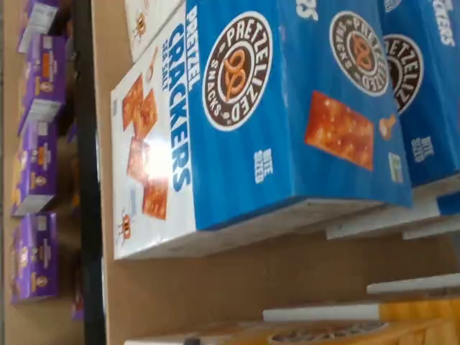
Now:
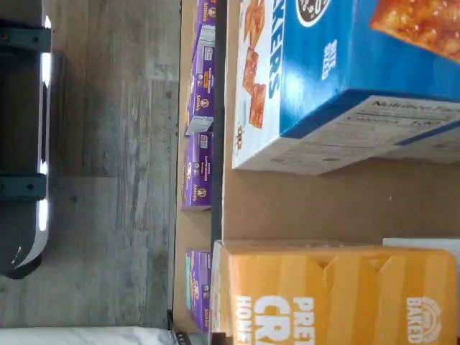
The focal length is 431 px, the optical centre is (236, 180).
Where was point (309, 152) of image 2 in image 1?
[212, 240]
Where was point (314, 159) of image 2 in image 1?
[212, 245]
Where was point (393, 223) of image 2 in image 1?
[270, 294]
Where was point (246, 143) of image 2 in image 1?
[138, 233]
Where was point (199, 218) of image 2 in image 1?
[33, 311]
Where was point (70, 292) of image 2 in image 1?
out of view
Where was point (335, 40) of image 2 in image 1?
[268, 149]
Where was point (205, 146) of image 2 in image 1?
[44, 227]
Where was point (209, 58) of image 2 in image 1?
[44, 133]
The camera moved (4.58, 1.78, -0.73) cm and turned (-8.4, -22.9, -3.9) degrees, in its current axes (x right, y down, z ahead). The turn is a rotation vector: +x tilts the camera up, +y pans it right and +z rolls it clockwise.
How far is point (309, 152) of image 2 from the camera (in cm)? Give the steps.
Match in image 1: (212, 240)
Lens distortion: small
With the camera's turn undone = (212, 240) rotated by (8.4, 22.9, 3.9) degrees = (388, 182)
Shift in x = 388 - 309 = 79 px
Pixels from centre = 388 - 236 = 152 px
Depth = (focal length · move right - pixels from centre · move ahead) / shift = (431 · 4.58 - 152 · (-0.73)) / 79 = (1973.98 - (-110.96)) / 79 = 2084.94 / 79 = 26.4 cm
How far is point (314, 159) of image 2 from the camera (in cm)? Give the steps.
Match in image 1: (212, 245)
Lens distortion: small
With the camera's turn undone = (212, 245) rotated by (8.4, 22.9, 3.9) degrees = (387, 187)
Shift in x = 387 - 314 = 73 px
Pixels from centre = 387 - 236 = 151 px
Depth = (focal length · move right - pixels from centre · move ahead) / shift = (431 · 4.58 - 151 · (-0.73)) / 73 = (1973.98 - (-110.23)) / 73 = 2084.21 / 73 = 28.6 cm
